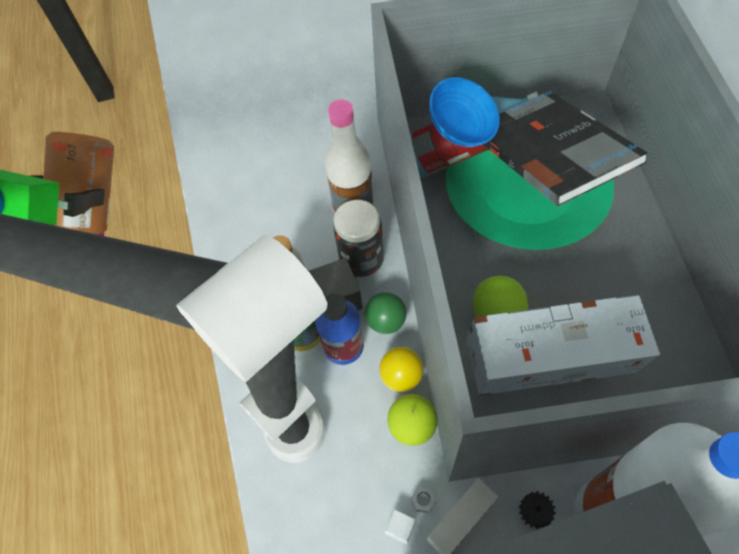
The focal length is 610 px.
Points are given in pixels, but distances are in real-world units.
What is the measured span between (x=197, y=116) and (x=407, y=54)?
38.7 centimetres

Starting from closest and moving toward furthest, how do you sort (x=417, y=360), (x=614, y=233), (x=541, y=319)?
(x=541, y=319), (x=417, y=360), (x=614, y=233)

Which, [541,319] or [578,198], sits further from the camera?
[578,198]

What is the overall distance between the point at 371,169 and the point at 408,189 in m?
0.290

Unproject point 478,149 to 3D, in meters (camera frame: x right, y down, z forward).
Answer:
(0.159, -0.185, 0.885)

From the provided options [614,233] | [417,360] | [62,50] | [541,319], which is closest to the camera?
[541,319]

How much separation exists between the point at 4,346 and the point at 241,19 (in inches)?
51.31

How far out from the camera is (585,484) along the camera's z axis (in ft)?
2.375

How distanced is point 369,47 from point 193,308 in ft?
3.017

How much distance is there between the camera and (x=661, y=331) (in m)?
0.814

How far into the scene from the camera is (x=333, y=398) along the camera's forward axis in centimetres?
79.6

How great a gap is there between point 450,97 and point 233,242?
382 mm

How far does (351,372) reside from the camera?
81.2cm

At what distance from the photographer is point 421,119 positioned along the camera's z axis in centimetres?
101.9

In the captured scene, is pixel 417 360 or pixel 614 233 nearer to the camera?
pixel 417 360

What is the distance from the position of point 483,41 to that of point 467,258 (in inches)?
12.82

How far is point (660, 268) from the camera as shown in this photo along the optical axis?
860 mm

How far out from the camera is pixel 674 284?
0.846 m

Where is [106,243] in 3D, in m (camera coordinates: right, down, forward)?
(-0.167, -0.021, 0.388)

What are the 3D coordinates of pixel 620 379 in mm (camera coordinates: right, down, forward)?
(323, 131, 785)

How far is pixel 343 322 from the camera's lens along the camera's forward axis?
2.400ft

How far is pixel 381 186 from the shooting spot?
0.960 m
